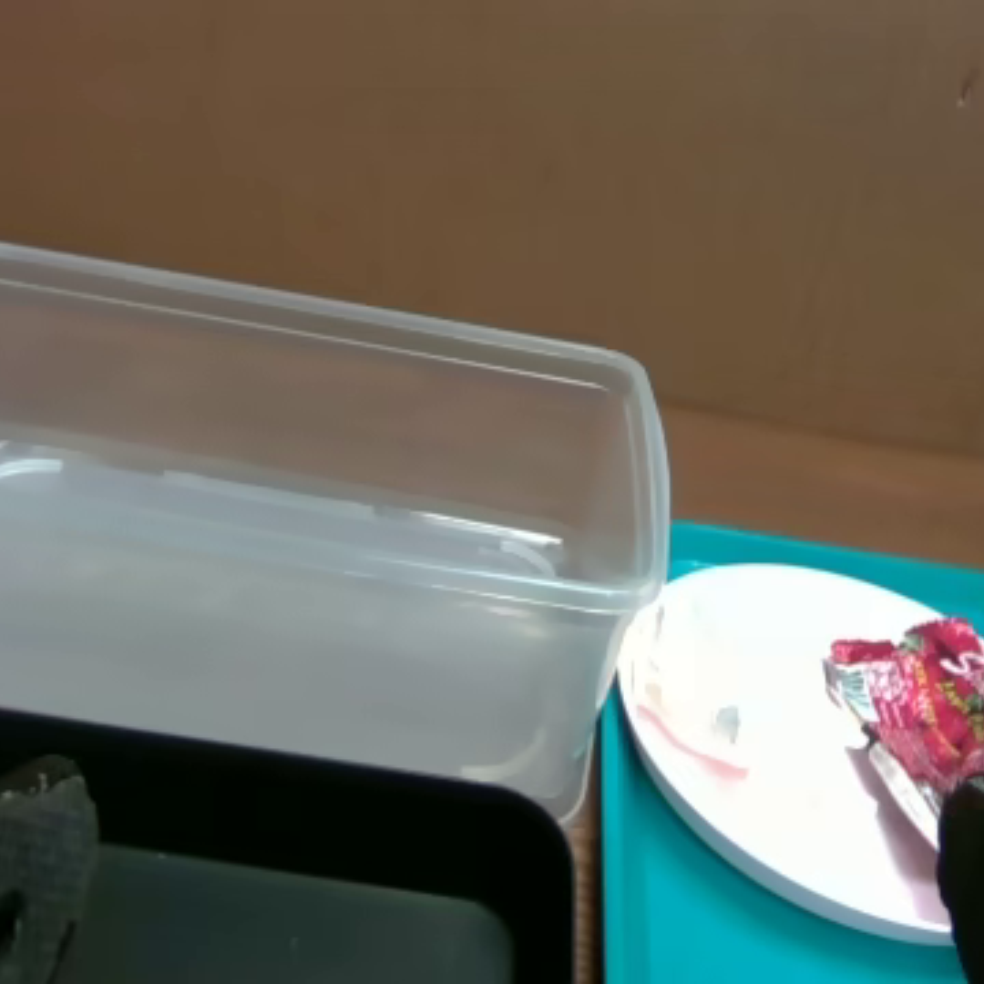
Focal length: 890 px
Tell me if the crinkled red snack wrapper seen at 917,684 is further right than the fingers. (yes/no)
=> Yes
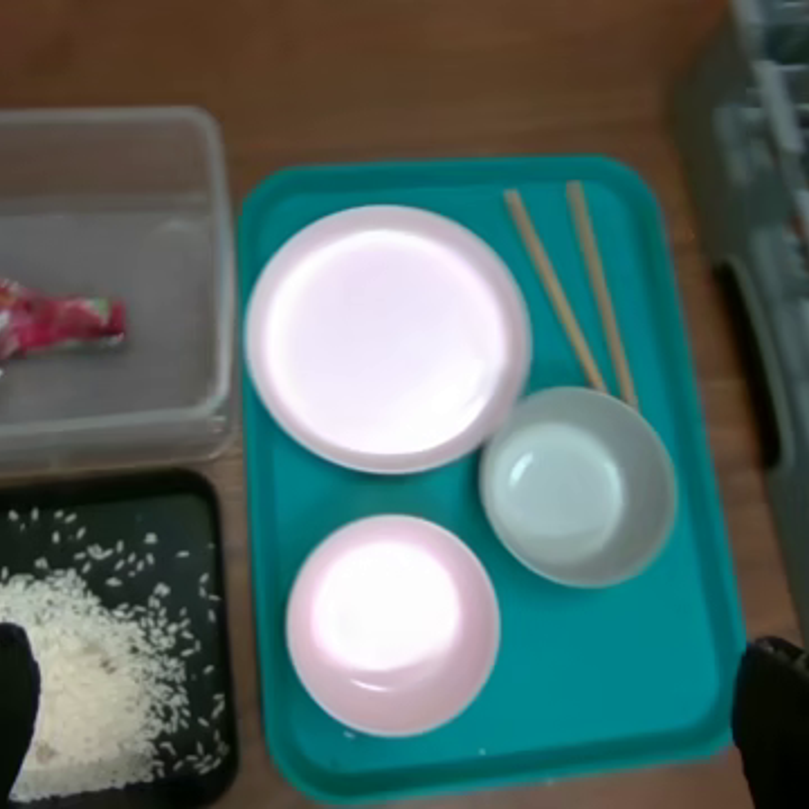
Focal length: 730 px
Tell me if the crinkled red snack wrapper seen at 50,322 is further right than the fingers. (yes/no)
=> No
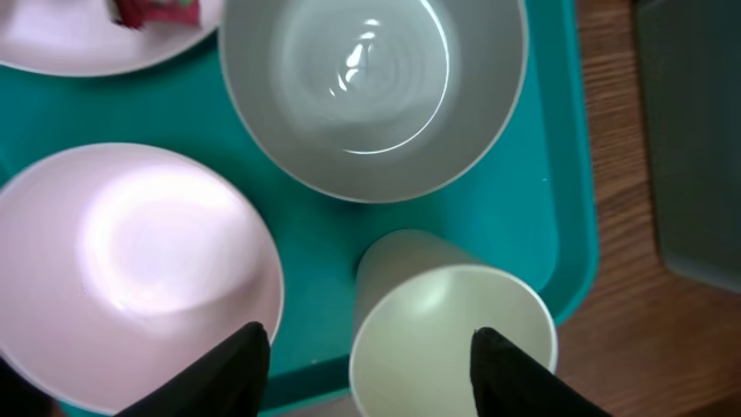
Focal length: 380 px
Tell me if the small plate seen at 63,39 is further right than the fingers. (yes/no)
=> No
